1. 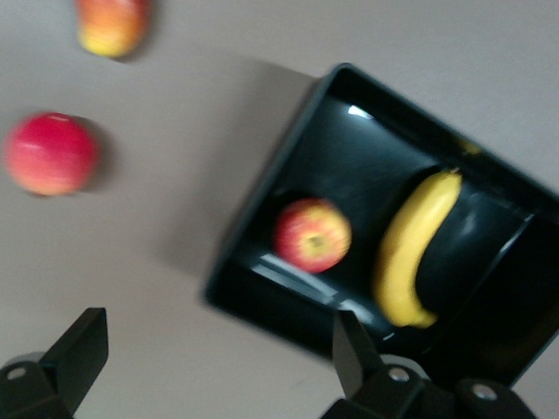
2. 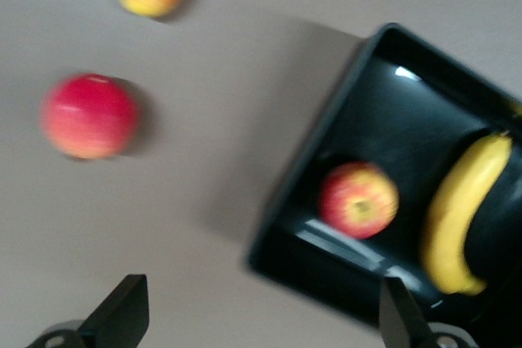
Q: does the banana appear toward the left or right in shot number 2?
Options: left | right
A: right
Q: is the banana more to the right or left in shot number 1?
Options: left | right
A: right
